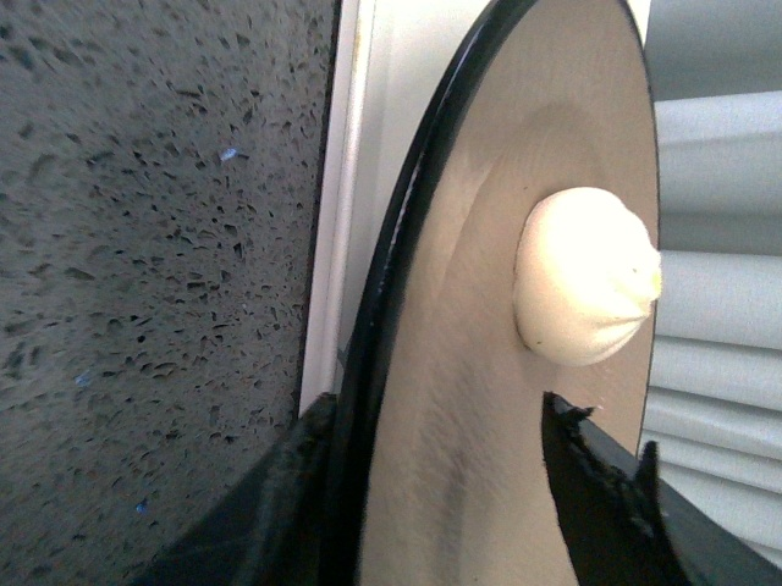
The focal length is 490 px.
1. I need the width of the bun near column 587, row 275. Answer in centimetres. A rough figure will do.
4 cm
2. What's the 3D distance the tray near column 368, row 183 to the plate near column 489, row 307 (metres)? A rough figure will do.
0.05 m
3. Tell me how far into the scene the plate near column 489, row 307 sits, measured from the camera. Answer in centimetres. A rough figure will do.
14 cm
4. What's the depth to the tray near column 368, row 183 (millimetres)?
121 mm
